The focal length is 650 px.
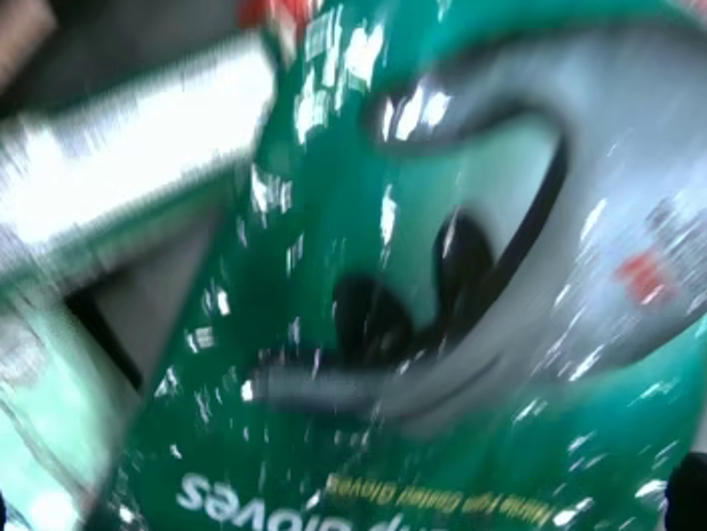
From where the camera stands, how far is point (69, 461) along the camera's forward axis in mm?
146

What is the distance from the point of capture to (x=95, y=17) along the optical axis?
0.144m

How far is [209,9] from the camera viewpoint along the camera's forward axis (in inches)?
5.77

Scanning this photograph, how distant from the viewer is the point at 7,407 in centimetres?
14.2

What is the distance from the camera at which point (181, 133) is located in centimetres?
12.9

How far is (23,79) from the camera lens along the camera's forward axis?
0.143 metres

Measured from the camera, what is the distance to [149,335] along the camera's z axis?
16.1 cm

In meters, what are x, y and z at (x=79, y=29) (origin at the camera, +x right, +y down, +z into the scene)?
(-0.062, -0.053, 0.144)

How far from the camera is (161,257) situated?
159mm

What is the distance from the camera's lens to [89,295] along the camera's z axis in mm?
159

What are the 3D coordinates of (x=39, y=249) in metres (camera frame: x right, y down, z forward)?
(-0.063, -0.003, 0.129)

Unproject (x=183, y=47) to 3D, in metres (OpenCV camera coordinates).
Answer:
(-0.039, -0.050, 0.148)
